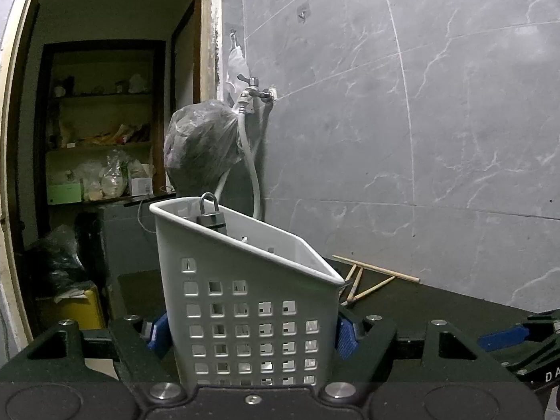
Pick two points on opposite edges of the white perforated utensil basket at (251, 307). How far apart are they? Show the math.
True span: about 6.7 cm
Opposite edges: (164, 292), (338, 293)
Apparent span = sqrt((338 - 164)^2 + (293 - 292)^2) = 174 px
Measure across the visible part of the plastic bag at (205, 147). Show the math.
True span: about 21.0 cm
Opposite edges: (164, 151), (237, 144)
Apparent span = sqrt((237 - 164)^2 + (151 - 144)^2) = 73 px
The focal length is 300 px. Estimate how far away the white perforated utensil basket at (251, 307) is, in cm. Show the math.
Distance = focal length * true span / apparent span = 300 * 6.7 / 174 = 11.6 cm
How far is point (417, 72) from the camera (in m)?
0.433
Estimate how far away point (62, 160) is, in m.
1.729
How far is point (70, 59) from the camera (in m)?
1.626
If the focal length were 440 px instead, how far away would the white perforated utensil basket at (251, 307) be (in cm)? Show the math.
Distance = focal length * true span / apparent span = 440 * 6.7 / 174 = 16.9 cm
